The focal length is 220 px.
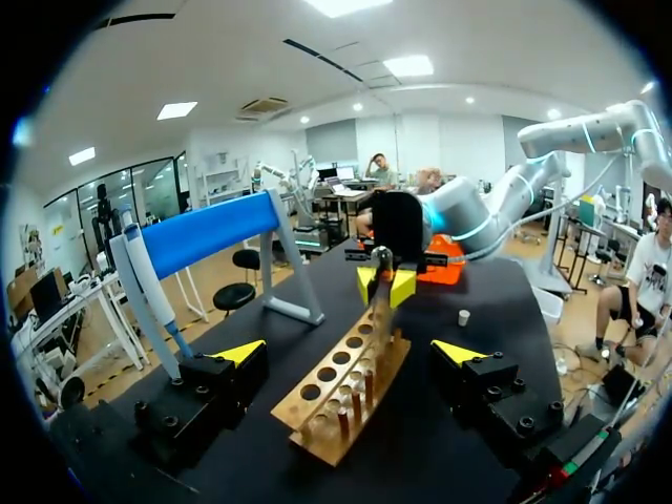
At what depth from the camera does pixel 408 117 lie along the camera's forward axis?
14.102 ft

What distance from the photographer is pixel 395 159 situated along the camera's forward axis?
5063 mm

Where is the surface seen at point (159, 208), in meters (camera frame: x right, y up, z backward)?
(-4.581, 1.328, -3.870)

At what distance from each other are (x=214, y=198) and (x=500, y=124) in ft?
21.321

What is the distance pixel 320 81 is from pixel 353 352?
3.783 metres

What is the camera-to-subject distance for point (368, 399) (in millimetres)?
250

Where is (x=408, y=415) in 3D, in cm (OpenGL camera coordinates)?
(8.3, -20.5, -24.1)

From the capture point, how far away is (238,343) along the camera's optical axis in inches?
15.28

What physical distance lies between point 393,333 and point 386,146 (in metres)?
5.611

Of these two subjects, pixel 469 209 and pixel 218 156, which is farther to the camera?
pixel 218 156

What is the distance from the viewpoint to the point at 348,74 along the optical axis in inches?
94.38

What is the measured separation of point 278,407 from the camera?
7.26 inches

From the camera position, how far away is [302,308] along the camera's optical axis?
473mm

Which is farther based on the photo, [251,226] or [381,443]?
[251,226]

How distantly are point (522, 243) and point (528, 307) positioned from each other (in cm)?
351.9

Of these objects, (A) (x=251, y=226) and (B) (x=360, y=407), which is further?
(A) (x=251, y=226)

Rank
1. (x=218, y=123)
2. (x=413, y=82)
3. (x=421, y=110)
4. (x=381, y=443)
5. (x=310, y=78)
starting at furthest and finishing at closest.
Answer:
(x=421, y=110) → (x=218, y=123) → (x=413, y=82) → (x=310, y=78) → (x=381, y=443)

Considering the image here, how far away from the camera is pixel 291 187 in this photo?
108.23 inches

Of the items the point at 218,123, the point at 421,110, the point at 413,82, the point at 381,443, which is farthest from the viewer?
the point at 421,110

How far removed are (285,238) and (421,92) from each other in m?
4.255

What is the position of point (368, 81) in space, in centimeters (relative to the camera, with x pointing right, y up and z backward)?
(34.1, 298.0, -275.3)

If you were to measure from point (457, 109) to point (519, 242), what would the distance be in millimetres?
3213

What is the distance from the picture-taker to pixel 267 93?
107.08 inches
